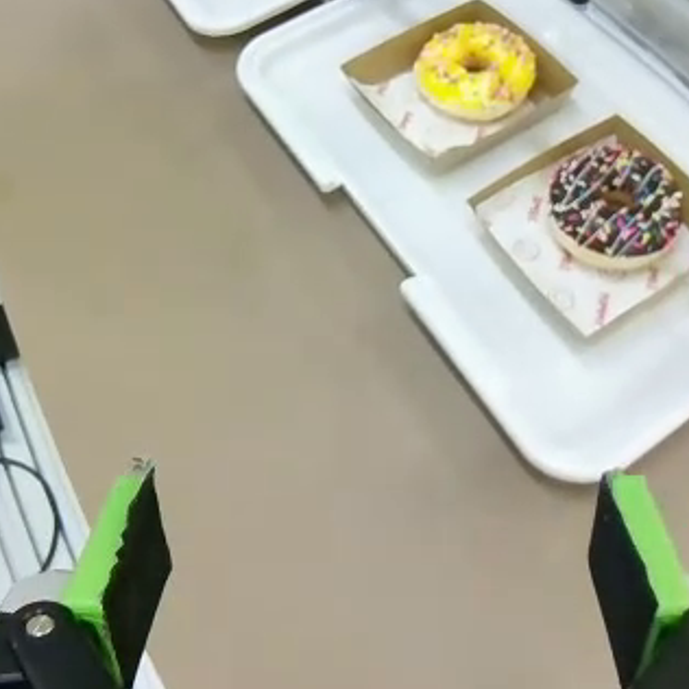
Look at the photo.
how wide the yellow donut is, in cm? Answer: approx. 9.4 centimeters
